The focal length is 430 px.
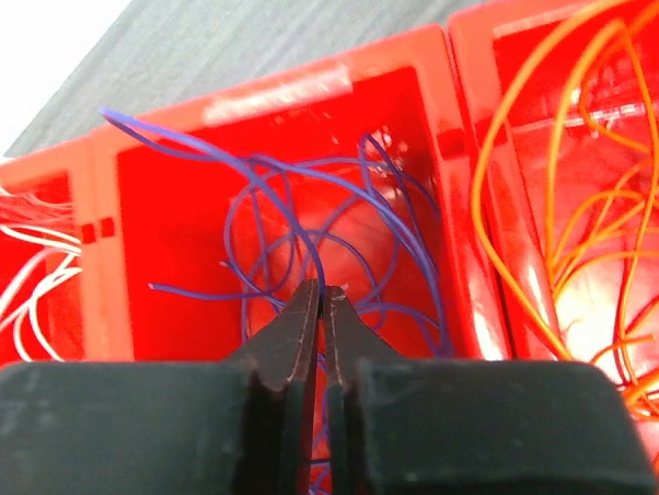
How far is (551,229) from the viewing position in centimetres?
10.0

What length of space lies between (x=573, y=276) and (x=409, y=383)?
0.511 ft

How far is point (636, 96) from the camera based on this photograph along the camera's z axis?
0.159 meters

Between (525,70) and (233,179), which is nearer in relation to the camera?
(525,70)

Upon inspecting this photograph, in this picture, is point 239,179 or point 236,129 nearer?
point 236,129

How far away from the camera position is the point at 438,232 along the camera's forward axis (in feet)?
0.595

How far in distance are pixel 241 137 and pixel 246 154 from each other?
0.017 metres

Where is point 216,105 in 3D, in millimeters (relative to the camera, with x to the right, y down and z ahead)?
(-34, -43, 129)

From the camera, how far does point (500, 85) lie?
110 mm

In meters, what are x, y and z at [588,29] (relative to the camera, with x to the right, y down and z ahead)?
(0.064, -0.054, 0.106)

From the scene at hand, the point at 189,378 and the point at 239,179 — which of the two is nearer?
the point at 189,378

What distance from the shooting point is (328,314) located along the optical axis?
115 mm

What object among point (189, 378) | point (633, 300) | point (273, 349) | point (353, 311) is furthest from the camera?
point (633, 300)

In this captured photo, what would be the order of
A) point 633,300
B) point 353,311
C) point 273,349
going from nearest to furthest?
point 273,349
point 353,311
point 633,300

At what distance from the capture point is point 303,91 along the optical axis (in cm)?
12.1

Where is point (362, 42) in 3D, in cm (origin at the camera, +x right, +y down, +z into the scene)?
(1.6, -9.9, 20.6)

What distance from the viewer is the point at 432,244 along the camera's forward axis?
0.182 metres

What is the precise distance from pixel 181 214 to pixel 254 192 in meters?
0.043

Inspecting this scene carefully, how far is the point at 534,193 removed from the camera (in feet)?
0.561

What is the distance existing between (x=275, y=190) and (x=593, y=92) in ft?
0.433

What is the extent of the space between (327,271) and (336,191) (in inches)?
1.45

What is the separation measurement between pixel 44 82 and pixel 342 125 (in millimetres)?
228

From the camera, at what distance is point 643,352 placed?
159mm
